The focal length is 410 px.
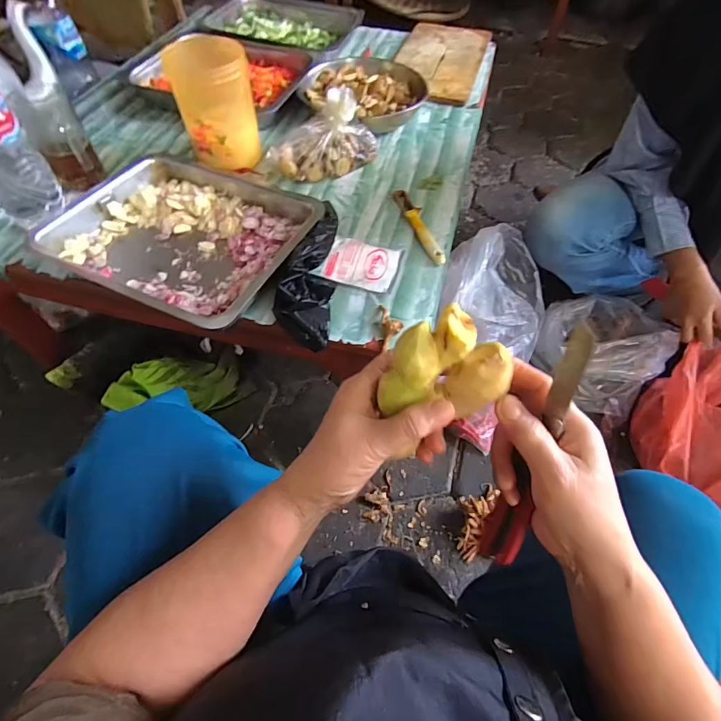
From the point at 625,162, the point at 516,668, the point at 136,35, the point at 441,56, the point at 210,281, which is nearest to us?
the point at 516,668

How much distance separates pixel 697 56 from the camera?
567 mm

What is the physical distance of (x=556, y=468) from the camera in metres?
0.248

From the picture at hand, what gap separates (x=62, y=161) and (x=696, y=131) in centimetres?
97.4

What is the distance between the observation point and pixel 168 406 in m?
0.382

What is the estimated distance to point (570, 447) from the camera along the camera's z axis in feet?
0.852

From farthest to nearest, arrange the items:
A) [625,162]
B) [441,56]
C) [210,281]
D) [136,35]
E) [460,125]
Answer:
[136,35] > [441,56] > [460,125] > [625,162] > [210,281]

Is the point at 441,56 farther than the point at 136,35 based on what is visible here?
No

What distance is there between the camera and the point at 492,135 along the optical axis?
143.6 centimetres

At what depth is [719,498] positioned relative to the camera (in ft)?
2.315

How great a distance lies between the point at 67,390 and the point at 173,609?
0.769 m

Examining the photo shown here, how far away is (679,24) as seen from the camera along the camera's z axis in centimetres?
59.2

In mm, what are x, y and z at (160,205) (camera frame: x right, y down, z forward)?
(-304, -235, 638)

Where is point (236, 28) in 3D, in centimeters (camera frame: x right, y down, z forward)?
(-29.1, -78.2, 99.5)

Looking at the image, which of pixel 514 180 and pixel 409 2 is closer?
pixel 514 180

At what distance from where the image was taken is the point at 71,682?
255 mm

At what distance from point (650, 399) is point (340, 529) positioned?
66.9cm

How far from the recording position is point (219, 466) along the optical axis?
0.383 meters

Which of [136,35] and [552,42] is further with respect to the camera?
[552,42]

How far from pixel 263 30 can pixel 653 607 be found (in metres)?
1.275

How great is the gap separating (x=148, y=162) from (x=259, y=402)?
46.4 cm

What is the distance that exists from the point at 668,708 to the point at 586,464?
152 millimetres

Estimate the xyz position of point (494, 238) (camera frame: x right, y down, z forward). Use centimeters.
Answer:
(21.2, -19.2, 64.5)
